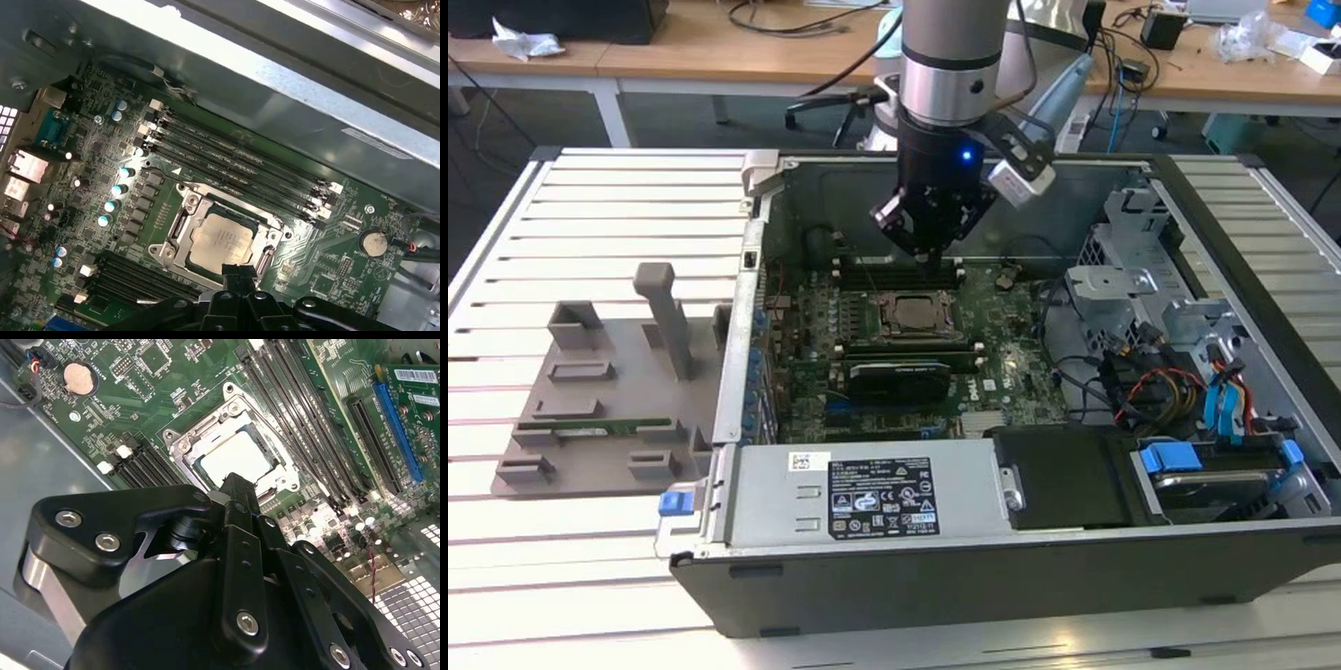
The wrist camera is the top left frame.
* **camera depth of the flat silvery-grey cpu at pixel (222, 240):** 21.8 centimeters
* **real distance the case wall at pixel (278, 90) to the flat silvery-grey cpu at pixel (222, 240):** 16.5 centimeters
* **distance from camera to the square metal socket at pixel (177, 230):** 22.2 centimeters
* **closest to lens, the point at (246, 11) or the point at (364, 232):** the point at (246, 11)
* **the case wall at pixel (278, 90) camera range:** 7.4 centimeters
